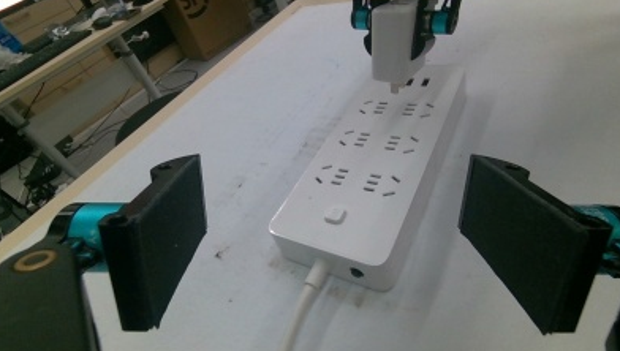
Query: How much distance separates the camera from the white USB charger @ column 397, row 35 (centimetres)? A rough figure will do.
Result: 23
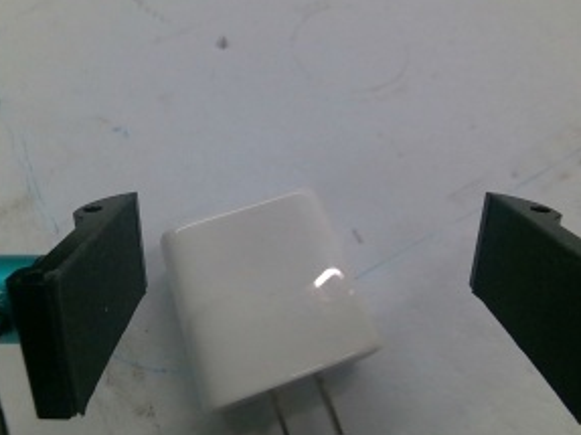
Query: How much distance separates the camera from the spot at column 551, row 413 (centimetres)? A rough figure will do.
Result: 13
